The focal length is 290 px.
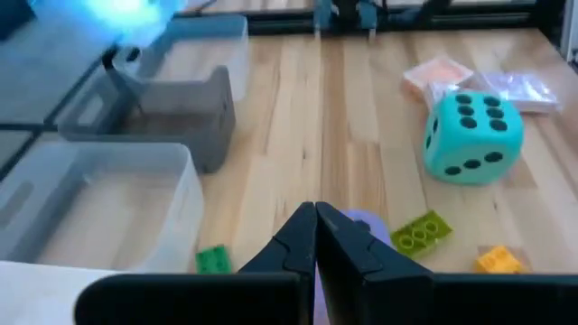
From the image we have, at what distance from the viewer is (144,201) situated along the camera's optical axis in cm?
37.1

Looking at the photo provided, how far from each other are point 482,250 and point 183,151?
33.3cm

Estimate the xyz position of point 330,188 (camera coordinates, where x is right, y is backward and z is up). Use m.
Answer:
(0.050, -0.364, -0.029)

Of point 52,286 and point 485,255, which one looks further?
point 485,255

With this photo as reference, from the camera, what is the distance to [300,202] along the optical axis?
0.355 m

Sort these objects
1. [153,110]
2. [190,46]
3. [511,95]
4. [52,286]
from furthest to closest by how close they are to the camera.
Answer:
1. [190,46]
2. [153,110]
3. [511,95]
4. [52,286]

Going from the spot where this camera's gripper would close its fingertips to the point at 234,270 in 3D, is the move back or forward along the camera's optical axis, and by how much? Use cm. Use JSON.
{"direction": "forward", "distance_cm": 20.1}

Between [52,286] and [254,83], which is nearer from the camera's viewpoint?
[52,286]

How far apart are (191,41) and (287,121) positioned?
324mm

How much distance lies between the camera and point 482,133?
11.56 inches

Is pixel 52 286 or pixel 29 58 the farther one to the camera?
pixel 29 58

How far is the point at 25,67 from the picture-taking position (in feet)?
7.261

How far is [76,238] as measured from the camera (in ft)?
1.130

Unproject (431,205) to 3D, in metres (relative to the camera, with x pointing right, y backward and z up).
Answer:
(0.163, -0.338, -0.047)

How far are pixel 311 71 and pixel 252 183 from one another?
0.816ft

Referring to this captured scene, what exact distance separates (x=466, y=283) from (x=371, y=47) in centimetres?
58.0

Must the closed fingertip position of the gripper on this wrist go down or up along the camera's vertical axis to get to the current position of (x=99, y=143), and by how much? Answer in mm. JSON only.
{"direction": "up", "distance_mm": 43}

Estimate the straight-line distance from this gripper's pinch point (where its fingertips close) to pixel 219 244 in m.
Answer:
0.249

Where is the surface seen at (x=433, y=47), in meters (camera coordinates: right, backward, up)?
(0.263, -0.534, 0.217)

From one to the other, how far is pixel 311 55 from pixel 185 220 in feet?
1.275

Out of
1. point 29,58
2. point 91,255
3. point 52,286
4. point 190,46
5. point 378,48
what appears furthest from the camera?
point 29,58

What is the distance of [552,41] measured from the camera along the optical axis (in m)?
0.514

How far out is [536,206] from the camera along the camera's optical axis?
327mm

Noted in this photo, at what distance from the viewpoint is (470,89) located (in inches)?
17.10

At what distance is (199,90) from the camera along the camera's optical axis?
43.4cm

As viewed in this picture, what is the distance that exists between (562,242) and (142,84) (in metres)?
0.566

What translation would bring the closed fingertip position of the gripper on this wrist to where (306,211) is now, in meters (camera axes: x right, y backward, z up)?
(-0.005, 0.014, 0.004)
